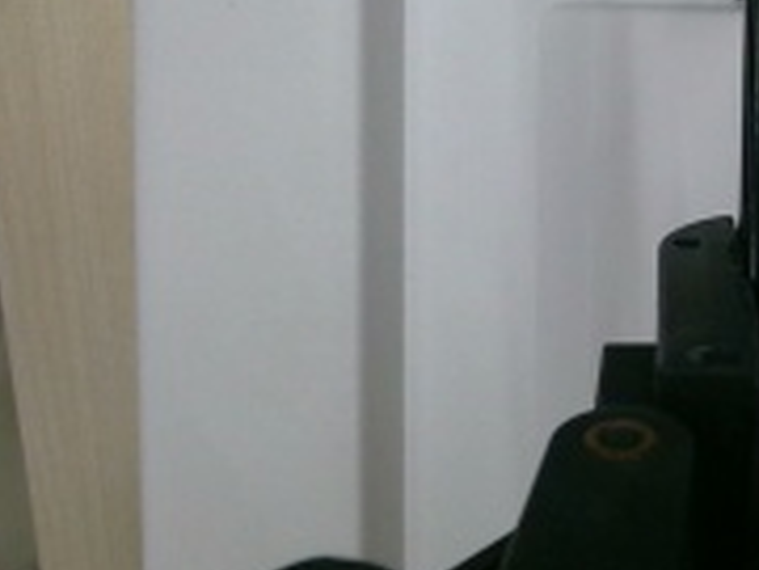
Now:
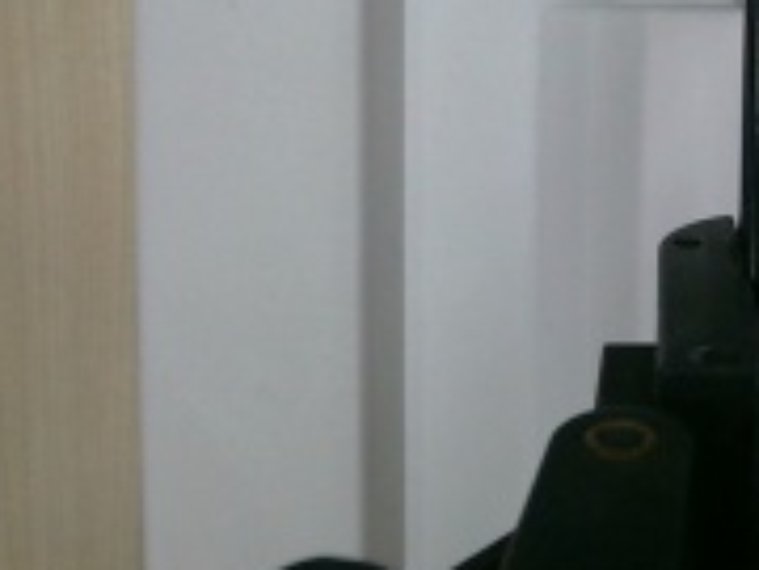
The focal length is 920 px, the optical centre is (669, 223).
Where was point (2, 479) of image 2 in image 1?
[34, 288]
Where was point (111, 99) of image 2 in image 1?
out of view
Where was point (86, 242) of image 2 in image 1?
[97, 55]
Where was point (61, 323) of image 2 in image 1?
[79, 134]
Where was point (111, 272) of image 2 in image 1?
[124, 82]
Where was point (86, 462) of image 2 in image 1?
[114, 268]
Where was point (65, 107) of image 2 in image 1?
out of view
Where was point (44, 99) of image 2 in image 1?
out of view
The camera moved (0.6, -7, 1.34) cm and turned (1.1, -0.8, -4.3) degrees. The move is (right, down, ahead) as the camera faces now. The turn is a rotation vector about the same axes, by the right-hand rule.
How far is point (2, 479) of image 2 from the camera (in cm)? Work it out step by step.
Same point in image 1: (34, 288)
Lens distortion: too large to triangulate
Depth by eye ≈ 29.1 cm
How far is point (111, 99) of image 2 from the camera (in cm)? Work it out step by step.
Same point in image 1: out of view, so can't triangulate
Depth by eye ≈ 29.2 cm
